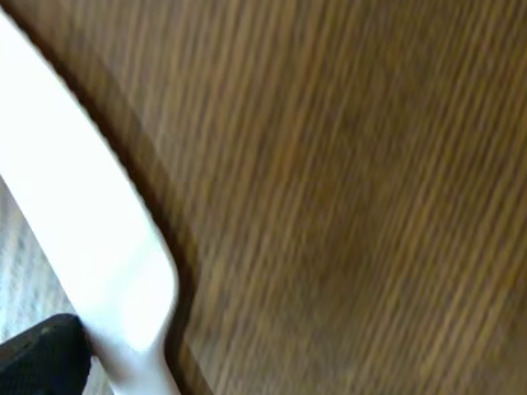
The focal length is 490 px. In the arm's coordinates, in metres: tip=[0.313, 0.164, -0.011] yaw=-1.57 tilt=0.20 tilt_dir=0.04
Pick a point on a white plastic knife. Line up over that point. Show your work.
White plastic knife: pixel (68, 183)
Where the gripper would land: (320, 332)
Gap right in the image: about -0.046 m
Gap up in the image: about 0.030 m
Image right, in the arm's axes = (cos(yaw), sin(yaw)) = (cos(-1.57), sin(-1.57)) = (0.001, -1.000)
Image up, in the arm's axes = (-sin(yaw), cos(yaw)) = (1.000, 0.001)
Move = gap right * image right + gap up * image up = -0.046 * (0.001, -1.000) + 0.030 * (1.000, 0.001) = (0.030, 0.046) m
Target = tip + move = (0.313, 0.164) + (0.030, 0.046) = (0.343, 0.210) m
Distance to move = sqrt(0.030^2 + 0.046^2) = 0.055 m
Lined up already (within 0.02 m)? 0.055 >= 0.02, so no
